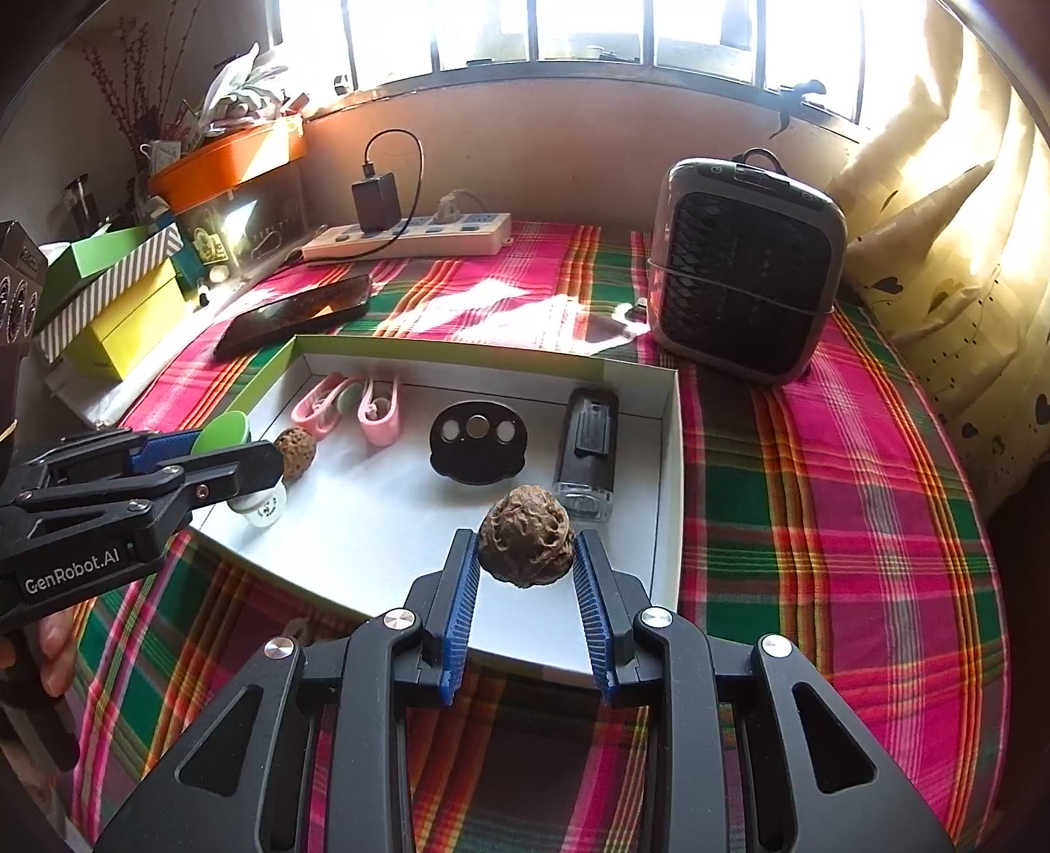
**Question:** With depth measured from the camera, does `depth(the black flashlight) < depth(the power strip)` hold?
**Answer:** yes

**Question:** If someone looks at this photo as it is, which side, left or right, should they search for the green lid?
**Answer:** left

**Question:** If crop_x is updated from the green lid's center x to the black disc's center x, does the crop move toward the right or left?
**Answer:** right

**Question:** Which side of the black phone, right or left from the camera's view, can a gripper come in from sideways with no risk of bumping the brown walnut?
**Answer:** left

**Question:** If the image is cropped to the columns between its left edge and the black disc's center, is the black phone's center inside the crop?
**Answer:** yes

